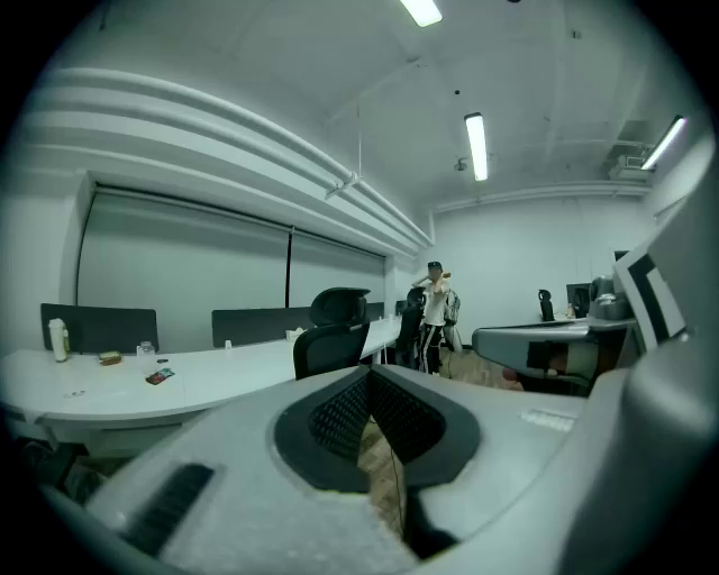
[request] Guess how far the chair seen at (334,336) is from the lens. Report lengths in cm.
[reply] 64.6 centimetres
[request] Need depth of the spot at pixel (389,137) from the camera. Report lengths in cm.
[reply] 173.2 centimetres
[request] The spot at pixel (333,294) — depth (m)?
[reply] 0.640 metres
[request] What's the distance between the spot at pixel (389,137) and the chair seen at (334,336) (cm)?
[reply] 239.2 centimetres
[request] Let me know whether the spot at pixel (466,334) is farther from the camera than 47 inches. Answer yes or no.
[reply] yes
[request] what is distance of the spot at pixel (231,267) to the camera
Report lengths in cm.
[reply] 112.6 centimetres
